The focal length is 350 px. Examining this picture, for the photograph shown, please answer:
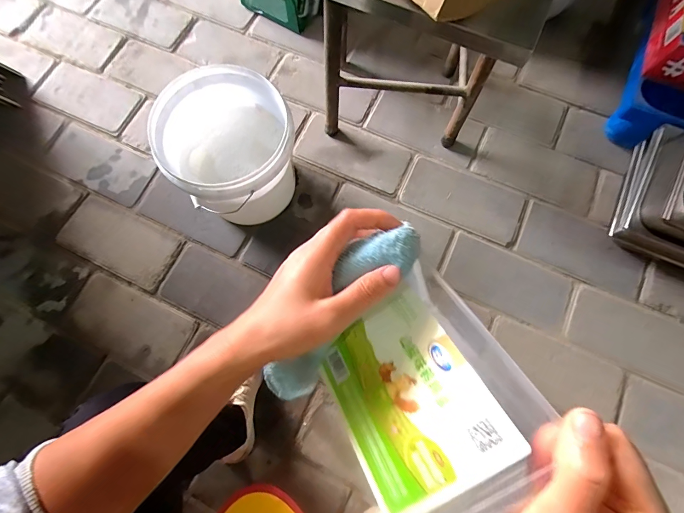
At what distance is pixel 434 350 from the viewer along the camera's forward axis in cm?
24.1

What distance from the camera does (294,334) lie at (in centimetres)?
22.5

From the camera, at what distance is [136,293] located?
79.8cm

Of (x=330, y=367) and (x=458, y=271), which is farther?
(x=458, y=271)

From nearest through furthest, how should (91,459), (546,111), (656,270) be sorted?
1. (91,459)
2. (656,270)
3. (546,111)

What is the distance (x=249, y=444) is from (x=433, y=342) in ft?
1.939

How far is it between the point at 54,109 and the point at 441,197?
3.423ft

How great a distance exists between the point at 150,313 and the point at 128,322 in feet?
0.159

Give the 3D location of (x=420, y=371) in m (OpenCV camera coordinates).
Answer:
(0.054, 0.079, 0.239)

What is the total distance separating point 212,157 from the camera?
2.544 feet

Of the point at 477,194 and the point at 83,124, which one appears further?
the point at 83,124

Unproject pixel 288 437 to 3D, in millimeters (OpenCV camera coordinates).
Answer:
(-111, 379, 725)

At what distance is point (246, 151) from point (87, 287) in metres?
0.487

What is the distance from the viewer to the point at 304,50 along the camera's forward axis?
41.66 inches

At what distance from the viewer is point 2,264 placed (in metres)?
0.784

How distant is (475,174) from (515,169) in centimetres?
10.2

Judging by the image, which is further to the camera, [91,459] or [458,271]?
[458,271]

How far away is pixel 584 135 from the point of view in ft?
2.965

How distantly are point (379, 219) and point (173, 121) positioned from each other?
622 millimetres

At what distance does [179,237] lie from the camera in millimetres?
865

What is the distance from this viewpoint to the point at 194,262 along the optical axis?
83.0 centimetres

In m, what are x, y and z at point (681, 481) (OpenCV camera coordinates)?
(0.694, 0.458, 0.708)

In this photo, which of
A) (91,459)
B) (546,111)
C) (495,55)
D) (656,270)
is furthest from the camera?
(546,111)
